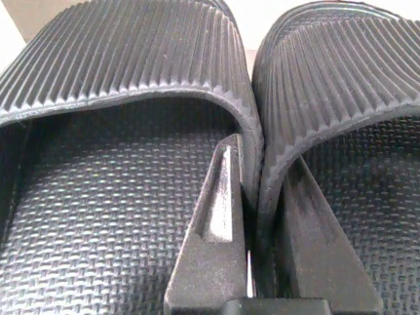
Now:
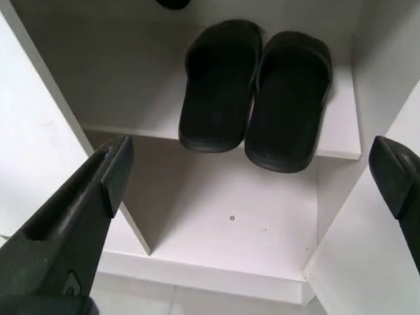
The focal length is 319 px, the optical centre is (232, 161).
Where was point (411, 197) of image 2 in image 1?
on the gripper
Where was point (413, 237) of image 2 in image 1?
on the gripper
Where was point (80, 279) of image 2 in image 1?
on the gripper
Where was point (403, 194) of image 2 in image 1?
on the gripper
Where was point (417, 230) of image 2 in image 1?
on the gripper
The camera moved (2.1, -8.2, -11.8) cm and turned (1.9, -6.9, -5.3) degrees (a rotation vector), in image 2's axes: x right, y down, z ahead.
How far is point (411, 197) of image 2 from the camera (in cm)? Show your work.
In image 1: it moves with the camera, so can't triangulate
Estimated depth ~ 9.8 cm
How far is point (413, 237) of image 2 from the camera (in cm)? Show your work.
In image 1: it moves with the camera, so can't triangulate
Estimated depth ~ 9.8 cm
